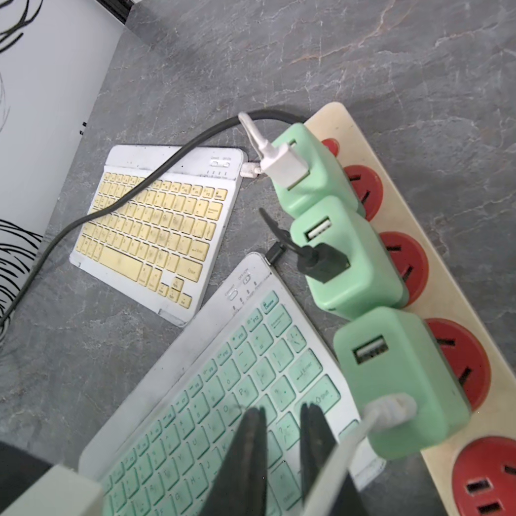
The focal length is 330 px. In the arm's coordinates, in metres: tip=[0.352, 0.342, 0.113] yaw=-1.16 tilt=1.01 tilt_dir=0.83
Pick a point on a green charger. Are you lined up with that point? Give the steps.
Green charger: pixel (397, 379)
Where the gripper would land if lowered straight down: (388, 409)
Error right in the image ≈ 0.028 m
Error up in the image ≈ 0.011 m
Image right, in the arm's axes = (cos(yaw), sin(yaw)) = (cos(-1.16), sin(-1.16)) = (0.399, -0.917)
Image up, in the arm's axes = (-sin(yaw), cos(yaw)) = (0.917, 0.399)
Move = error right · image right + error up · image up = 0.028 · (0.399, -0.917) + 0.011 · (0.917, 0.399) = (0.021, -0.021) m
Target = tip + move = (0.352, 0.342) + (0.021, -0.021) = (0.373, 0.321) m
Length of the move = √(0.021² + (-0.021)²) = 0.030 m
Lined up (within 0.02 m)? 0.030 ≥ 0.02, so no
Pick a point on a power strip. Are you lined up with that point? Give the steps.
Power strip: pixel (397, 225)
Where the gripper would land if lowered straight down: (388, 409)
Error right in the image ≈ 0.024 m
Error up in the image ≈ 0.079 m
Image right, in the arm's axes = (cos(yaw), sin(yaw)) = (cos(-1.16), sin(-1.16)) = (0.399, -0.917)
Image up, in the arm's axes = (-sin(yaw), cos(yaw)) = (0.917, 0.399)
Move = error right · image right + error up · image up = 0.024 · (0.399, -0.917) + 0.079 · (0.917, 0.399) = (0.082, 0.010) m
Target = tip + move = (0.352, 0.342) + (0.082, 0.010) = (0.434, 0.352) m
Length of the move = √(0.082² + 0.010²) = 0.083 m
Lined up (within 0.02 m)? 0.083 ≥ 0.02, so no
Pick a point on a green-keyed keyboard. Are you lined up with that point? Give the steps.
Green-keyed keyboard: pixel (229, 379)
Where the gripper would land if lowered straight down: (388, 409)
Error right in the image ≈ -0.106 m
Error up in the image ≈ 0.014 m
Image right, in the arm's axes = (cos(yaw), sin(yaw)) = (cos(-1.16), sin(-1.16)) = (0.399, -0.917)
Image up, in the arm's axes = (-sin(yaw), cos(yaw)) = (0.917, 0.399)
Move = error right · image right + error up · image up = -0.106 · (0.399, -0.917) + 0.014 · (0.917, 0.399) = (-0.029, 0.103) m
Target = tip + move = (0.352, 0.342) + (-0.029, 0.103) = (0.323, 0.445) m
Length of the move = √((-0.029)² + 0.103²) = 0.107 m
Lined up (within 0.02 m)? 0.107 ≥ 0.02, so no
